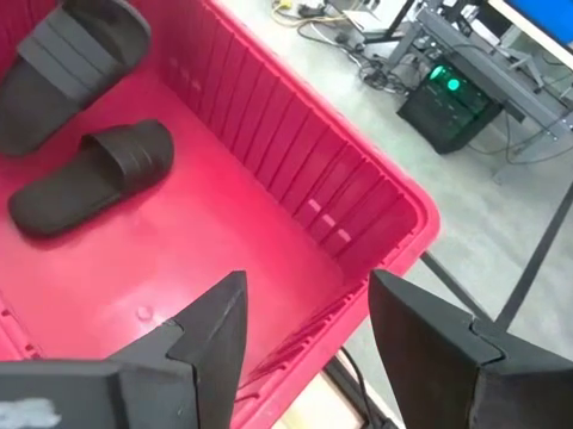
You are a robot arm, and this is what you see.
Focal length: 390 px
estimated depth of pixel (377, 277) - 10.0 centimeters
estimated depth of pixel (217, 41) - 56.7 centimeters
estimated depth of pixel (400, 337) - 8.6 centimeters
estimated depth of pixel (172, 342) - 6.3 centimeters
